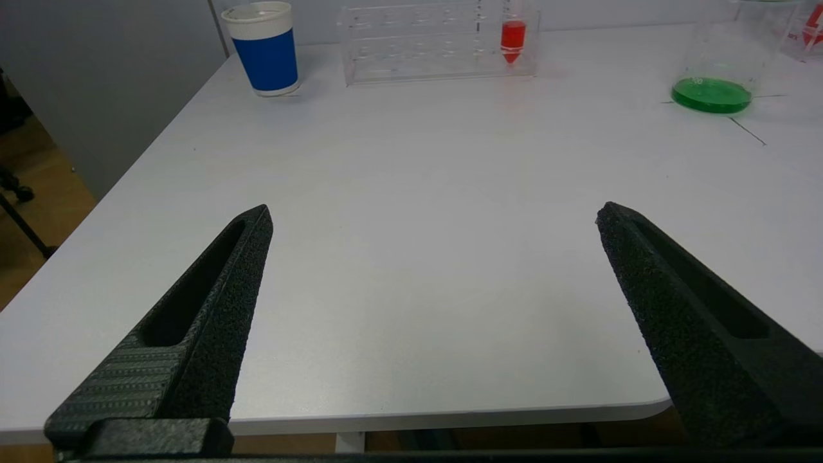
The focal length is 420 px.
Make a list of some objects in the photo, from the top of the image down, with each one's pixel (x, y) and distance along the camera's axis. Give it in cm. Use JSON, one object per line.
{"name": "tube with red liquid", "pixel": [514, 29], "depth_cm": 48.4}
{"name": "blue and white cup", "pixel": [261, 33], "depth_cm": 45.7}
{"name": "clear test tube rack", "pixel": [460, 39], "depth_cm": 56.7}
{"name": "beaker with green liquid", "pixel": [733, 44], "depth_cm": 39.6}

